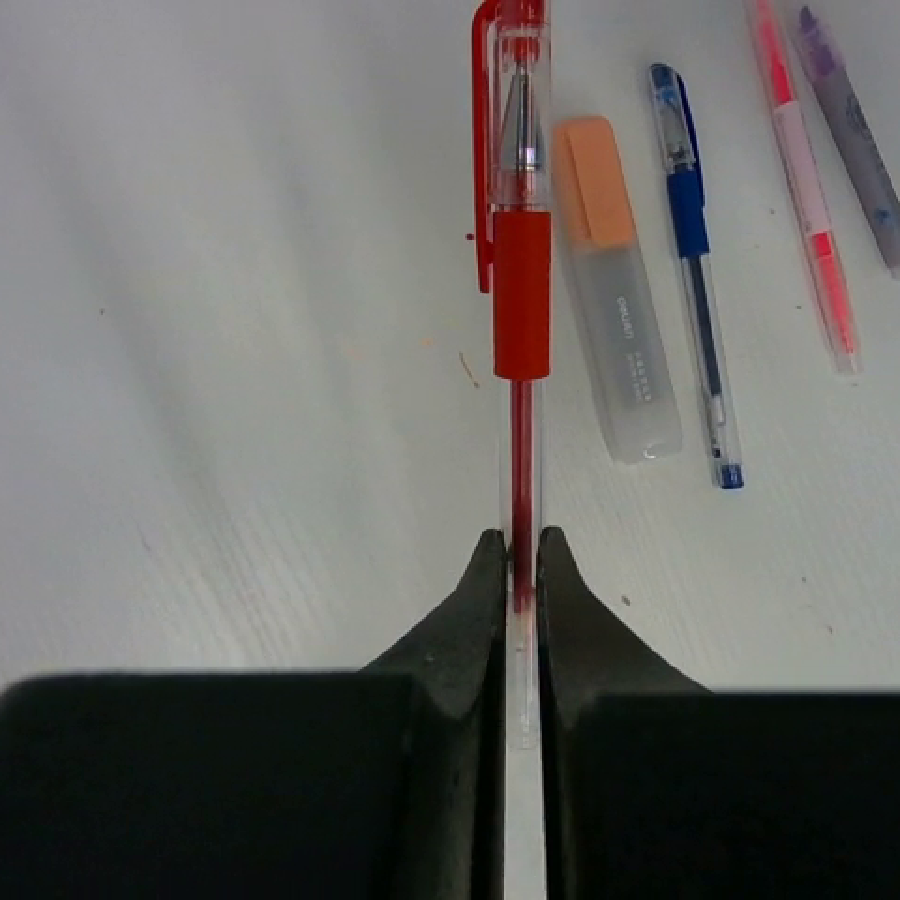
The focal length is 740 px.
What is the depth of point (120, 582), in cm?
23.0
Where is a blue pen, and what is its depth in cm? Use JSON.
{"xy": [675, 126], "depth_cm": 25.8}
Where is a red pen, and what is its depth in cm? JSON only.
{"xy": [512, 75], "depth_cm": 12.2}
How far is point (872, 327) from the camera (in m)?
0.280
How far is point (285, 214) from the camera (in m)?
0.238
